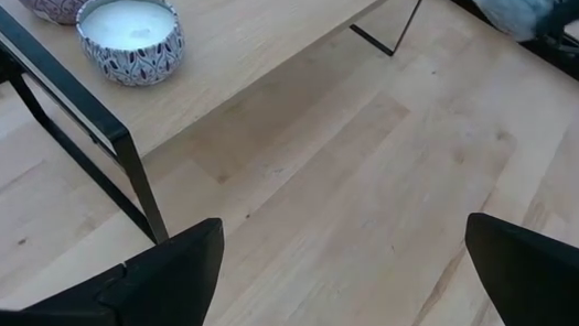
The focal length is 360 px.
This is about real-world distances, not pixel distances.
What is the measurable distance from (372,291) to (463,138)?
25.0 cm

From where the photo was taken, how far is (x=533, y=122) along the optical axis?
1.639ft

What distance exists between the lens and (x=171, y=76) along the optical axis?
0.836ft

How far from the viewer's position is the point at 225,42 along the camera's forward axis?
280 millimetres

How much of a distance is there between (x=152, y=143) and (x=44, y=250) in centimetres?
18.7

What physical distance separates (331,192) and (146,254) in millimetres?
324

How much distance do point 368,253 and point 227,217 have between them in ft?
0.491

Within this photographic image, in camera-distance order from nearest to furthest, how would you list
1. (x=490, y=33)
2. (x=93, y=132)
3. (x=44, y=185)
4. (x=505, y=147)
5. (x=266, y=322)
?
(x=93, y=132)
(x=266, y=322)
(x=44, y=185)
(x=505, y=147)
(x=490, y=33)

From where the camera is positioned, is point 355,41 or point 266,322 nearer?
point 266,322

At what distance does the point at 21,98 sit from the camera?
1.187ft

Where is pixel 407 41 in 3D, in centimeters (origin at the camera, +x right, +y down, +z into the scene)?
(18.5, -19.0, 54.7)

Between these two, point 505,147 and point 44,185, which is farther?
point 505,147

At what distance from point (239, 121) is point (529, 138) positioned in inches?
15.84

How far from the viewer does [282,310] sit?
32.6cm

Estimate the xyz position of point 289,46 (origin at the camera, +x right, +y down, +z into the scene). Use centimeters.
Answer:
(0.0, -9.4, 29.0)

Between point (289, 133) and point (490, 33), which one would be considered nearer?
point (289, 133)

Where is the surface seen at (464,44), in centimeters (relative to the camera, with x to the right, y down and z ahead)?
(28.7, -19.4, 56.6)

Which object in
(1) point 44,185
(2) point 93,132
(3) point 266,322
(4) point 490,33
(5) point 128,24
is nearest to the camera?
(2) point 93,132

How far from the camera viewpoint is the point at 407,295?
348 mm

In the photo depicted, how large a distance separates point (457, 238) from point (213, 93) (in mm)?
306

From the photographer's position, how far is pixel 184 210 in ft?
1.185

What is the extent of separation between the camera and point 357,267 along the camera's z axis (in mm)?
356

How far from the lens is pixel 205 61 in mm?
267
